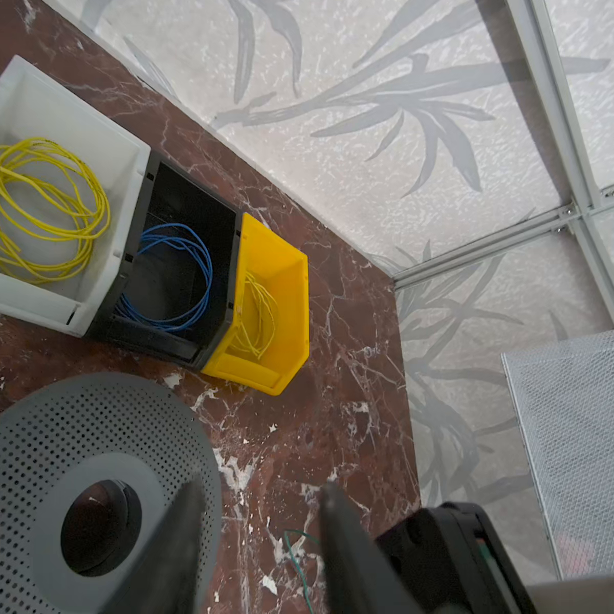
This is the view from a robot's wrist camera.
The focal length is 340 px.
- What lateral correction lines the TCP up with the yellow plastic bin near column 270, row 259? Roughly is fine. Answer in a sentence.
- In the left-right direction, the yellow plastic bin near column 270, row 259 is displaced from the claw by 20 mm to the right.
- Is the target, the black plastic bin near column 161, row 282, left or right of where the fingers are? Answer in a sentence.
- From the hand's current position, the black plastic bin near column 161, row 282 is to the left.
- depth from camera for the yellow plastic bin near column 270, row 259
Roughly is fine. Answer in a sentence.
- Measured from the camera, the yellow plastic bin near column 270, row 259 is 482 mm away.
- How far must I push the gripper forward so the fingertips line up with the black plastic bin near column 161, row 282? Roughly is fine. Answer in a sentence.
- The axial distance from the jaws to the black plastic bin near column 161, row 282 is 309 mm.
